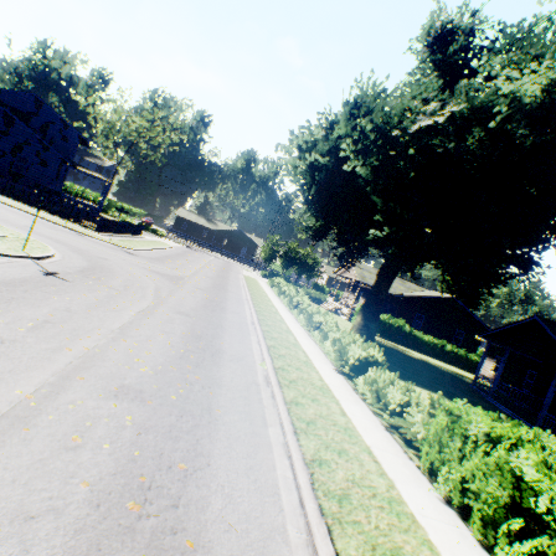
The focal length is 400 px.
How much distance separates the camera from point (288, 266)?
62239 millimetres

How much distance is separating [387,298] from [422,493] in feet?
133

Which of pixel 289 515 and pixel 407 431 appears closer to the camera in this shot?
pixel 289 515

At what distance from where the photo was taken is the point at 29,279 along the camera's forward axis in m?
11.3

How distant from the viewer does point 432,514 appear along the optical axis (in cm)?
726

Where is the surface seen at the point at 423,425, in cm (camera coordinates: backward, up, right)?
(-1027, -367, 365)

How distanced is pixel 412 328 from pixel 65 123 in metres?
43.3

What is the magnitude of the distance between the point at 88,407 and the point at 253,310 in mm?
16302

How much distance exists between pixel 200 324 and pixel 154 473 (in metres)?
9.35

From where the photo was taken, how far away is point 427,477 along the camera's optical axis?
8842 mm

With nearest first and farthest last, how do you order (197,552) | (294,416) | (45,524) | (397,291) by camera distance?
(45,524) < (197,552) < (294,416) < (397,291)

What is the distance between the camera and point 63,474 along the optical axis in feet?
15.2

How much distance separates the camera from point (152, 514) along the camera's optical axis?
15.2ft

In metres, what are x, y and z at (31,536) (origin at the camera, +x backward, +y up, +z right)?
(-3.72, -2.38, -2.28)

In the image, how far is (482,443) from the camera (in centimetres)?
797

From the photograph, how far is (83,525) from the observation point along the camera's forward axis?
408 centimetres

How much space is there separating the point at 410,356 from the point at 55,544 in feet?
105

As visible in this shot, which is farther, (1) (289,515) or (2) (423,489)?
(2) (423,489)

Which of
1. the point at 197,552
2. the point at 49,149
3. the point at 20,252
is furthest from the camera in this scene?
the point at 49,149

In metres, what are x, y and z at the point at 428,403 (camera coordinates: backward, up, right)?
(-10.88, -3.34, 4.01)

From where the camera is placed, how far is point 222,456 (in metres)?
6.46

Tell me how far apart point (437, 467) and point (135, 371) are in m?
6.71

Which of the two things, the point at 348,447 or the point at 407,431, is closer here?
the point at 348,447
